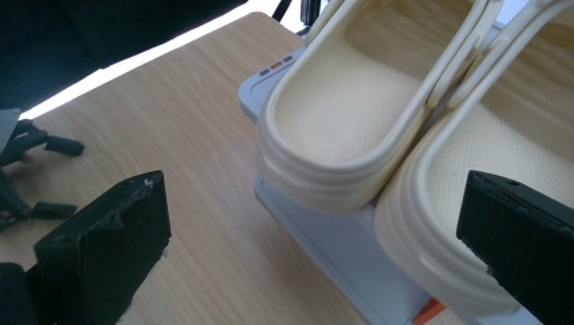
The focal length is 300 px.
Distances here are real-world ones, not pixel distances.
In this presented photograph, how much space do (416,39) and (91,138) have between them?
17.27 inches

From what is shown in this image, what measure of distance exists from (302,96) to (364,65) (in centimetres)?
6.0

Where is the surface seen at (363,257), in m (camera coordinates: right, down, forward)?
(0.086, 0.108, 0.330)

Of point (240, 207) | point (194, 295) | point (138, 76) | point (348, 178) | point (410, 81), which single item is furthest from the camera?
point (138, 76)

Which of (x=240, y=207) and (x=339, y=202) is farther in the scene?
(x=240, y=207)

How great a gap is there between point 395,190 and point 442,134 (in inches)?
1.55

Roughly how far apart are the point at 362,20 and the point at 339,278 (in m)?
0.252

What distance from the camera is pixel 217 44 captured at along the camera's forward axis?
538 mm

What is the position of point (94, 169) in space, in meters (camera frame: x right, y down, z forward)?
(-0.263, 0.011, 0.400)

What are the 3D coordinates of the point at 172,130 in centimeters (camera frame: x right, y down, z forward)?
(-16.8, -4.6, 43.4)

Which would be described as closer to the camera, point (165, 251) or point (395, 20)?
point (395, 20)

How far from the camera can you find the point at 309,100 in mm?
194

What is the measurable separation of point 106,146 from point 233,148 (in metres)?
0.183

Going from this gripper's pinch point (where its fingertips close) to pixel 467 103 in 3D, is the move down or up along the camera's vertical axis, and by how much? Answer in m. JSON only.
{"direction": "up", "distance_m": 0.039}

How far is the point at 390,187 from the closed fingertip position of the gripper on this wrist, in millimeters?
75

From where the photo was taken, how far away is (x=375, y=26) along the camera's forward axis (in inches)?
8.78

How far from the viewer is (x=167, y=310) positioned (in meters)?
0.310

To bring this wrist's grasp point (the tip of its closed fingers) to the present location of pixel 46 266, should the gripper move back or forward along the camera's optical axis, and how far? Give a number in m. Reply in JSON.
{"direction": "back", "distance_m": 0.060}

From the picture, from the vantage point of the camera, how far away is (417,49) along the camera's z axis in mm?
221

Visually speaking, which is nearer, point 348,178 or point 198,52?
point 348,178

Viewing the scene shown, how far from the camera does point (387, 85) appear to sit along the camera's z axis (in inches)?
8.17

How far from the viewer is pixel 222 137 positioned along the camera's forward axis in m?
0.427

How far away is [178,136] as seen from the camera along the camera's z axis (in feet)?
1.409

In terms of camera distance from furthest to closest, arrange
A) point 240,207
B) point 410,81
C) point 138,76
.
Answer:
point 138,76, point 240,207, point 410,81

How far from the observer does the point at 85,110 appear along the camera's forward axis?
455 millimetres

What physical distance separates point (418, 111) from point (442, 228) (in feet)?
0.218

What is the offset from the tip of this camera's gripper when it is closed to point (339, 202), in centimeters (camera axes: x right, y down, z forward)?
(2.1, 1.6, 5.5)
